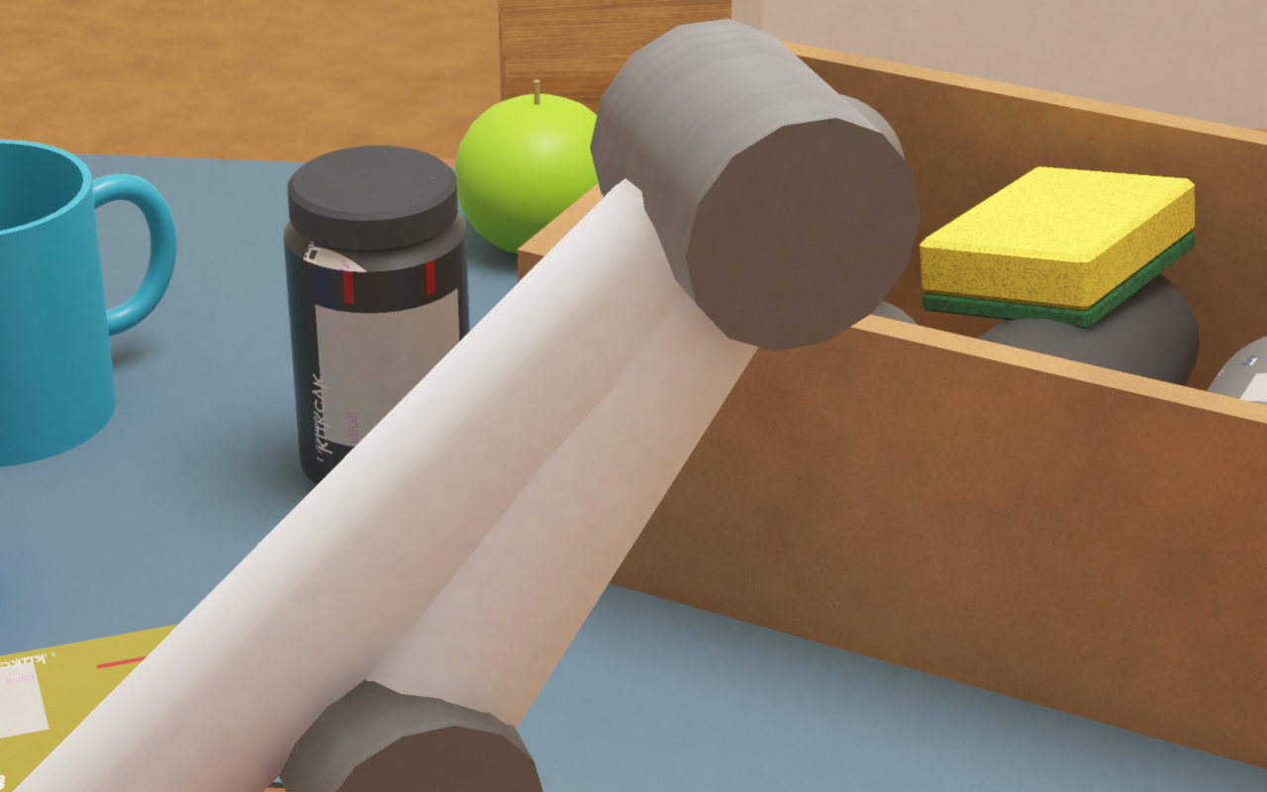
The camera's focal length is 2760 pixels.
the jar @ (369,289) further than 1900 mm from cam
no
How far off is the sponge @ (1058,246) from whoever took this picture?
In camera coordinates, the sponge @ (1058,246) has a depth of 901 mm.
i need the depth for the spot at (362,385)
The spot at (362,385) appears at a camera distance of 958 mm.
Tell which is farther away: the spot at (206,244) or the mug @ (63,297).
Of the pair the spot at (206,244) and the mug @ (63,297), the one farther out is the spot at (206,244).
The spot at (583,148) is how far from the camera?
From the lens, the spot at (583,148) is about 1125 mm away.
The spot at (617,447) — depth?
The z-distance from the camera to the spot at (617,447) is 604 mm.
